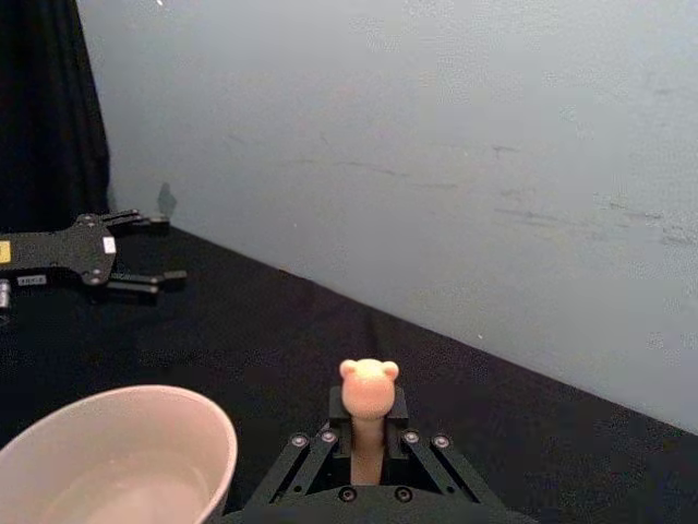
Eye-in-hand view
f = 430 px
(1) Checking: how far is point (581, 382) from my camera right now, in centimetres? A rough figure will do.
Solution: Approximately 43 centimetres.
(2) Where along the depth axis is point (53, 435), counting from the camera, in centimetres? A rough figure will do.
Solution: About 26 centimetres from the camera.
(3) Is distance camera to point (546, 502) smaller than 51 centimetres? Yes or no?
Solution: Yes
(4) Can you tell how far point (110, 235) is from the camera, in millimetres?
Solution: Roughly 372 millimetres.
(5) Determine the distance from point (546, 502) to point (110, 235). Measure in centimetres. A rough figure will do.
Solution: Estimated: 41 centimetres.
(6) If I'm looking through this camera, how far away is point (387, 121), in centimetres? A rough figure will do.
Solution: About 48 centimetres.
